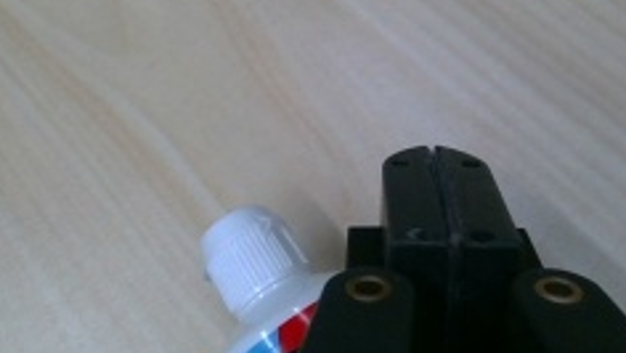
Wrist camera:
How far back from the lens is the spot at pixel <240, 59>, in cm? Leave out the unit.
16.2

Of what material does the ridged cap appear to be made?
Apparently plastic.

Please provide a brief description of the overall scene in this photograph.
A black gripper with its jaws together extends into view from the bottom of the image, above a pale surface with a wood-grain pattern. Beside it, partly hidden, lies a container with a ridged white cap and red and blue markings. The rest of the visible surface is empty.

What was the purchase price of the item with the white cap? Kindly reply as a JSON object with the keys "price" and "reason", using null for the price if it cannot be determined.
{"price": null, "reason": "The purchase price cannot be determined from the photograph."}

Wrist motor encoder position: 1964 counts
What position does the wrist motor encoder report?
1964 counts.

What's the z-distance of the toothpaste tube at pixel <255, 293> from the camera, in cm? Leave out the unit.
9.7

